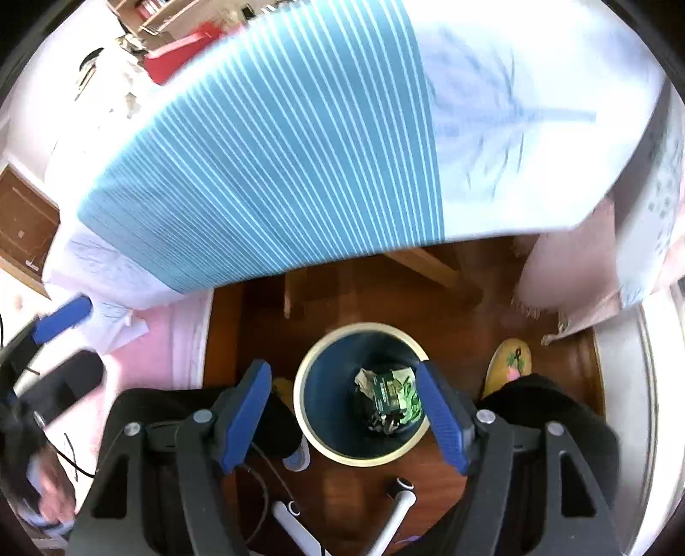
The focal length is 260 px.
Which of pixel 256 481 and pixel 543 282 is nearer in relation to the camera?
pixel 543 282

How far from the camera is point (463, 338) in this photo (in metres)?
0.593

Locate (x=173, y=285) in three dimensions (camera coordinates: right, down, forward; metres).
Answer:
(-0.146, -0.007, 0.191)

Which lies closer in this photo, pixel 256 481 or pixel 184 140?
pixel 184 140

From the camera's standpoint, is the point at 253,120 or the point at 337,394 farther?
the point at 337,394

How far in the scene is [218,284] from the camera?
0.632ft

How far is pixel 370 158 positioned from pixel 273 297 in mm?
781

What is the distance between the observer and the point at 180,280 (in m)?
0.185

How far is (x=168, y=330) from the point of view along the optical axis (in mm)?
419

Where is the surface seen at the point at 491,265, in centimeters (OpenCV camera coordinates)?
(40.3, -8.0, 63.2)

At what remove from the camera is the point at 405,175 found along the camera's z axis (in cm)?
11.0

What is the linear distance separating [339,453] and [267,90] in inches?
17.52

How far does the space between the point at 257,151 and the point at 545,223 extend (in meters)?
0.166

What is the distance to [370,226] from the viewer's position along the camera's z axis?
140 millimetres

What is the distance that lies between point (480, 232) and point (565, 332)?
486mm

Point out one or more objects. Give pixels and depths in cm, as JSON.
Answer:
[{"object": "dark wooden floor", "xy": [450, 308], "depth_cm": 63.3}, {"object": "collected trash", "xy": [392, 400], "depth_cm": 52.0}, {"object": "round trash bin", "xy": [319, 447], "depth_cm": 37.0}]

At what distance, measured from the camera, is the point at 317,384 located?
0.475 m

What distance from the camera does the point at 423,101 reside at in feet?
0.251
